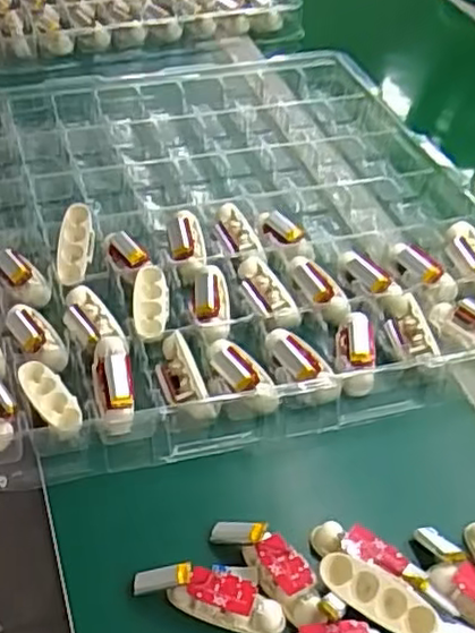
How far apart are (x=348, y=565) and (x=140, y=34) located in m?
0.713

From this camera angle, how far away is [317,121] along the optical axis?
0.793 meters

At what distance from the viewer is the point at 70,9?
35.88 inches

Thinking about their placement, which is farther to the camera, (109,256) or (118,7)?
(118,7)

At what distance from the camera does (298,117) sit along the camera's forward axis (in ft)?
2.579

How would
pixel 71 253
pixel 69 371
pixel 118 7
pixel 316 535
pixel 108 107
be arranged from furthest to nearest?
pixel 118 7 > pixel 108 107 > pixel 71 253 > pixel 69 371 > pixel 316 535

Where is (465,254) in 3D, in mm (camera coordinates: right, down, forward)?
(176, -43, 612)

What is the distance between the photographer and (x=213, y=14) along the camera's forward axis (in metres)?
0.924

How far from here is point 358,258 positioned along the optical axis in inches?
23.19

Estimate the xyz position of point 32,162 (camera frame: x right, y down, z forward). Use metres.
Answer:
(-0.198, -0.143, 0.705)

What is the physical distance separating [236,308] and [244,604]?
9.49 inches

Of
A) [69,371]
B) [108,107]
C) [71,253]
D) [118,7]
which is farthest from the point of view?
[118,7]

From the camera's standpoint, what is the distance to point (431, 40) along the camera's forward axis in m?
1.187

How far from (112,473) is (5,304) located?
0.166 meters

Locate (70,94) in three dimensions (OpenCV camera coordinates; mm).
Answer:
(-169, -215, 751)

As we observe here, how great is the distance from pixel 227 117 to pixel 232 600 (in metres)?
0.523

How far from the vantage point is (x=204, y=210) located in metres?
0.628

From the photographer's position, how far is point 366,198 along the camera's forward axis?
2.232 feet

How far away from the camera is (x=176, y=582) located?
37.7cm

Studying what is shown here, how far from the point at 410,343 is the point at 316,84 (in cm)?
40.6

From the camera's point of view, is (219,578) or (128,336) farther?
(128,336)

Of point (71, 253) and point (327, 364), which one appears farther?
point (71, 253)

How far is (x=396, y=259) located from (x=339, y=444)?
0.594ft
